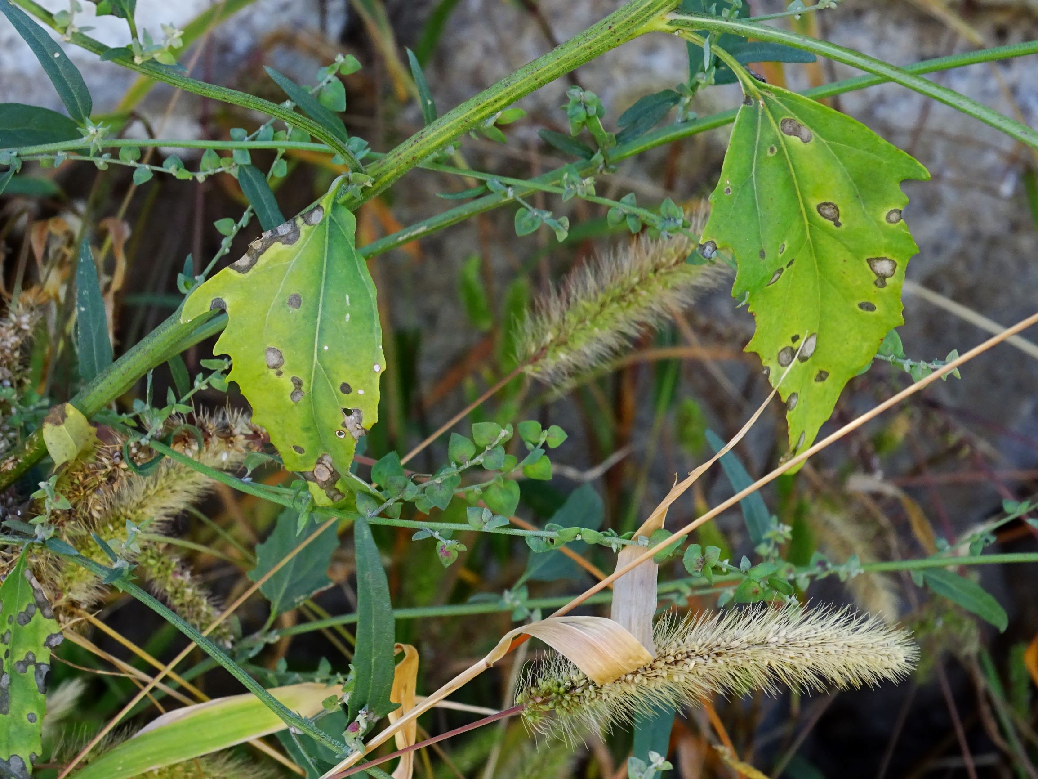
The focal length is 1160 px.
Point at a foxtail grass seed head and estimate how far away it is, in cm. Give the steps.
Position in the image: (724, 665)
Opposite edges: (516, 699), (908, 633)
Size in pixels = sqrt((908 - 516)**2 + (699 - 633)**2) = 398 px
Actual size ~ 6.8 cm
Depth = focal length * actual size / size in pixels = 1160 * 6.8 / 398 = 19.8 cm
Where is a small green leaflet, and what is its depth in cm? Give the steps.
Position in the image: (813, 244)
Opposite edges: (797, 95), (813, 440)
Size in pixels = sqrt((813 - 797)**2 + (440 - 95)**2) = 345 px
Actual size ~ 5.3 cm
Depth = focal length * actual size / size in pixels = 1160 * 5.3 / 345 = 17.8 cm
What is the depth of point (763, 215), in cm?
17.6
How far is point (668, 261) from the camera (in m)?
0.249
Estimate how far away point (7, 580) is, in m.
0.200
